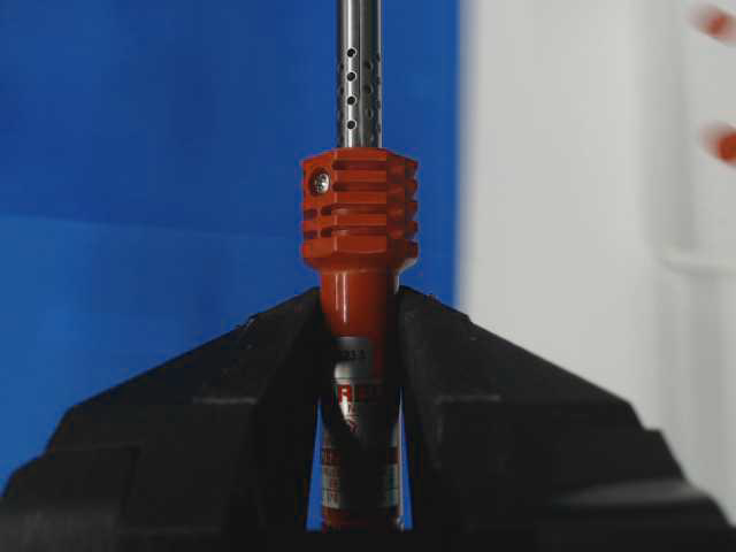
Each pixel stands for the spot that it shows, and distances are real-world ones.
The straight-line distance between point 643,457 and point 223,213 is 291 millimetres.
From where the picture was taken, point 223,213 is about 344 millimetres away.
Relative to the camera, point 75,277 is deeper than point 643,457 by 266 millimetres.
